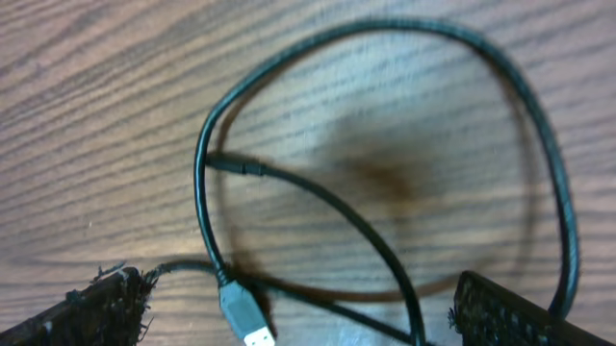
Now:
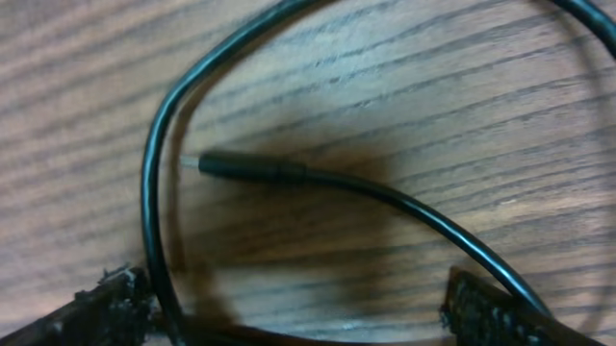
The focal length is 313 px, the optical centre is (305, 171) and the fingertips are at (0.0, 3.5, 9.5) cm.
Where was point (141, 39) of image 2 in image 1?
[198, 75]
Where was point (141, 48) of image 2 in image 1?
[199, 81]
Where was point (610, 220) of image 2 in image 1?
[528, 208]
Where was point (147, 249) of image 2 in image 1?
[198, 215]
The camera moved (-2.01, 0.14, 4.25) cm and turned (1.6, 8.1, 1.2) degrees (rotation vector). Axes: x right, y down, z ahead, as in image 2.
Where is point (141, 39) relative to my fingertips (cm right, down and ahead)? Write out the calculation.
In image 1: (198, 75)
Lens distortion: small
Corrected for the turn = (198, 75) rotated by (-1.6, -8.1, -1.2) degrees = (145, 82)
Shift in y = 82 - 39 = 43 px
Pixels from centre = 82 - 171 = -89 px
Depth = (focal length * move down - pixels from centre * move ahead) / shift = (313 * 0.14 - (-89) * 4.25) / 43 = (43.82 - (-378.25)) / 43 = 422.07 / 43 = 9.8 cm
Right of the camera = (x - centre x) * depth / focal length = (141 - 305) * 9.8 / 313 = -5.1 cm
Down from the camera = (y - centre y) * depth / focal length = (39 - 171) * 9.8 / 313 = -4.1 cm
From the fingertips = (right, down, depth) - fingertips = (-5.1, -4.1, 9.8) - (0.0, 3.5, 9.5) = (-5.1, -7.6, 0.3) cm
Between the fingers? no
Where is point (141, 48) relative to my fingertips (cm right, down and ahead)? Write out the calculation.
In image 1: (199, 81)
Lens distortion: small
Corrected for the turn = (199, 81) rotated by (-1.6, -8.1, -1.2) degrees = (146, 88)
Shift in y = 88 - 48 = 40 px
Pixels from centre = 88 - 171 = -83 px
Depth = (focal length * move down - pixels from centre * move ahead) / shift = (313 * 0.14 - (-83) * 4.25) / 40 = (43.82 - (-352.75)) / 40 = 396.57 / 40 = 9.9 cm
Right of the camera = (x - centre x) * depth / focal length = (141 - 305) * 9.9 / 313 = -5.2 cm
Down from the camera = (y - centre y) * depth / focal length = (48 - 171) * 9.9 / 313 = -3.9 cm
From the fingertips = (right, down, depth) - fingertips = (-5.2, -3.9, 9.9) - (0.0, 3.5, 9.5) = (-5.2, -7.4, 0.4) cm
Between the fingers? no
